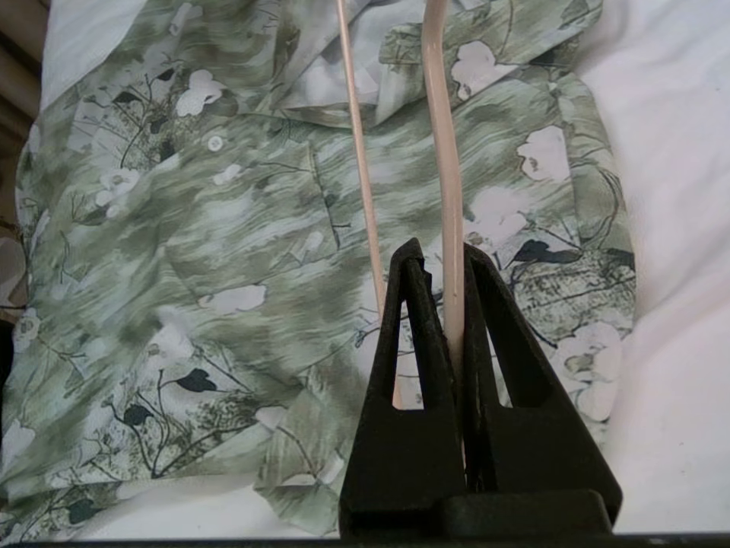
Q1. Q: distance between the spot at pixel column 291, row 46 and the spot at pixel column 591, row 362 (cm)?
A1. 33.1

Q2. depth of the spot at pixel column 471, row 65
[cm]
A2. 31.0

Q3. If I'm looking through this camera, how far away is the spot at pixel column 291, row 46 (cm)?
A3. 39.8

Q4. Give me the range from the camera to the spot at pixel column 262, row 312. [cm]
A4. 30.1

Q5. Depth reading at the spot at pixel column 591, row 362 (cm)?
A5. 21.4

Q6. How far away does the spot at pixel column 649, row 87 sit from the point where this was shot (cm)?
A6. 28.2

